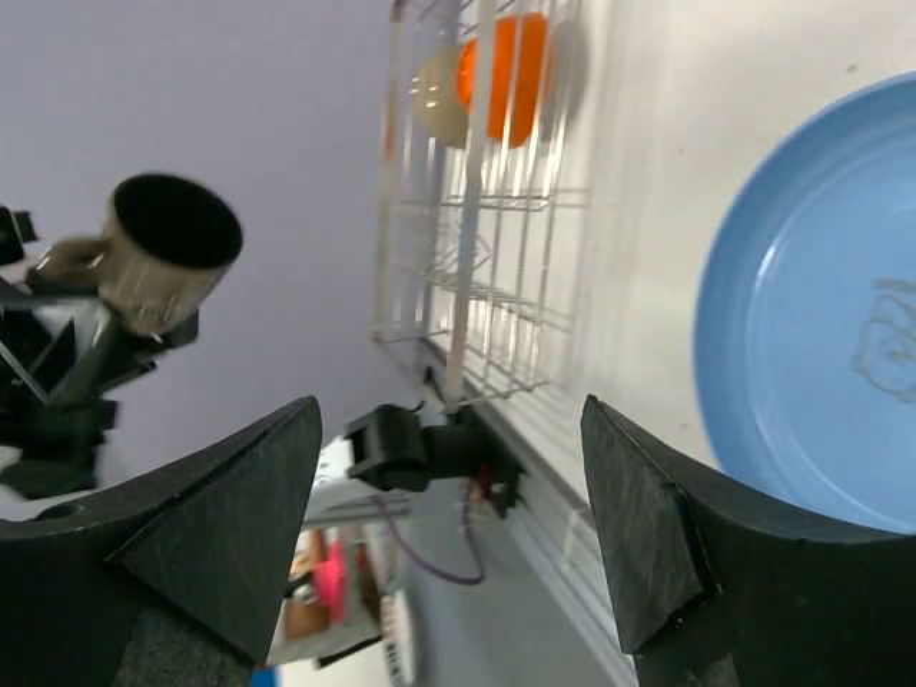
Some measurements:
Pretend the robot grabs the orange bowl near <536, 46> and brings it to the blue plate near <806, 332>. Does the gripper carry it left or right in the frame?
Answer: right
The dark brown mug doesn't move. Which way, right or left, does the blue plate near <806, 332> need to travel in the image to reach it?
Answer: left
The dark brown mug stays put while the orange bowl near <536, 46> is moved to it. Is that move closer to the camera or farther from the camera?
Answer: closer
Within the camera frame, is the orange bowl near <536, 46> situated up or down from the dark brown mug?
Answer: up
What depth direction, closer to the camera or farther from it, takes the blue plate near <806, 332> to the orange bowl near <536, 46>?
Answer: farther
I need the image direction: is the blue plate near <806, 332> up or down from the orange bowl near <536, 46> in this shot?
Answer: down
